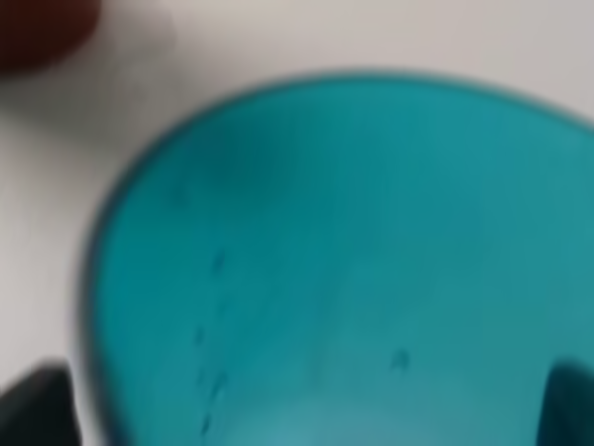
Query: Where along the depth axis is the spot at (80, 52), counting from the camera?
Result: 207 mm
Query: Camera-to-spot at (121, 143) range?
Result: 187 mm
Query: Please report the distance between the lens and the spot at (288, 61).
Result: 214 mm
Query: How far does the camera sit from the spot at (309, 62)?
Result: 215 mm
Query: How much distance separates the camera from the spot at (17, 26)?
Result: 190 mm
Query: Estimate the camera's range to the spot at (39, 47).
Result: 198 mm
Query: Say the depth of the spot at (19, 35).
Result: 193 mm
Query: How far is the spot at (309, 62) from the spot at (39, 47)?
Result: 88 mm
